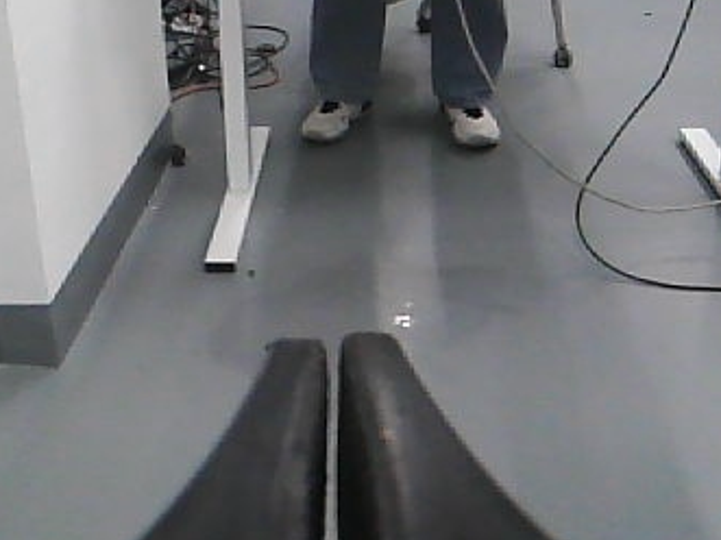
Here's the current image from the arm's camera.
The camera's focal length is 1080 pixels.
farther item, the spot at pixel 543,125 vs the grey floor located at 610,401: spot at pixel 543,125
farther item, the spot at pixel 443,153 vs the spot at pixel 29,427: spot at pixel 443,153
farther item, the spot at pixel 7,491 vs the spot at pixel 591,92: spot at pixel 591,92
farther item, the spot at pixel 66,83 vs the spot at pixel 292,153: spot at pixel 292,153
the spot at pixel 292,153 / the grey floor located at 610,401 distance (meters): 1.12
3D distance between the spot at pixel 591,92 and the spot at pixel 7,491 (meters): 1.93
